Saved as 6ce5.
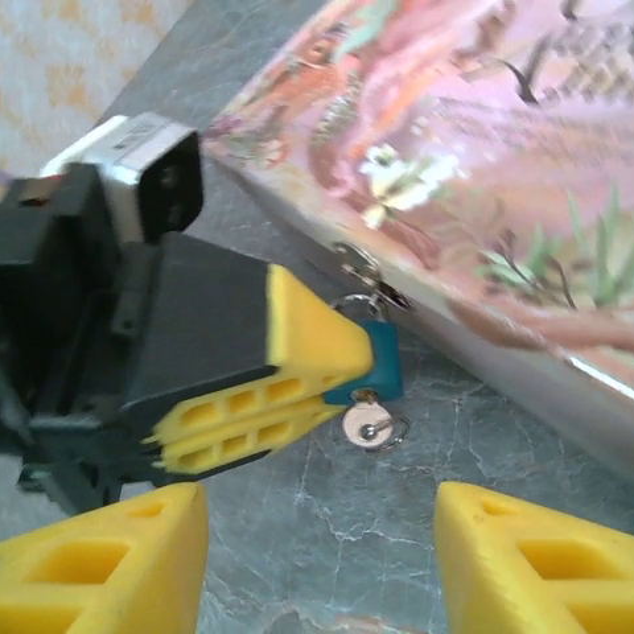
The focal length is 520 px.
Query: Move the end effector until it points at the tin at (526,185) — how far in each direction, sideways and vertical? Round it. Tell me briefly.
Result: Approximately 6 centimetres right and 4 centimetres up.
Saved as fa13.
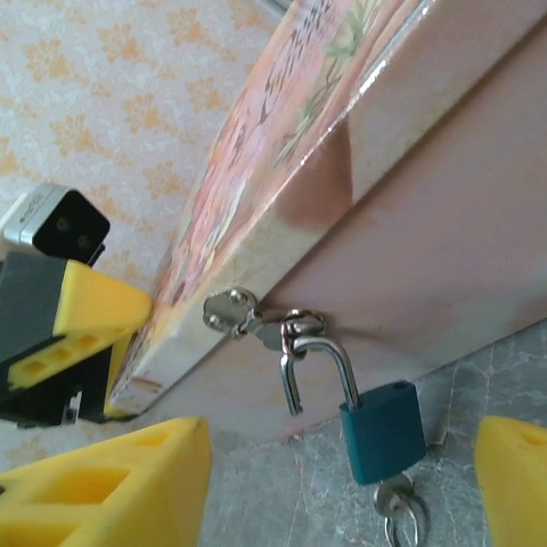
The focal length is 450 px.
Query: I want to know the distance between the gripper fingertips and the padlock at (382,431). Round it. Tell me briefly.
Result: roughly 4 centimetres
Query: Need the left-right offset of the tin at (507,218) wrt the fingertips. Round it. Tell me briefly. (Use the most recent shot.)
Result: Best guess: 4 centimetres right.
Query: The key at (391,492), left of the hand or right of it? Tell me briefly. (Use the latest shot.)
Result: I'd say right.
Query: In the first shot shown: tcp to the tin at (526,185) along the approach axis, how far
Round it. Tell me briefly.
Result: About 7 centimetres along the axis.
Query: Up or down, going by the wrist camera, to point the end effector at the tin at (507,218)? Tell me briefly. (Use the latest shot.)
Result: Up from the camera's view.
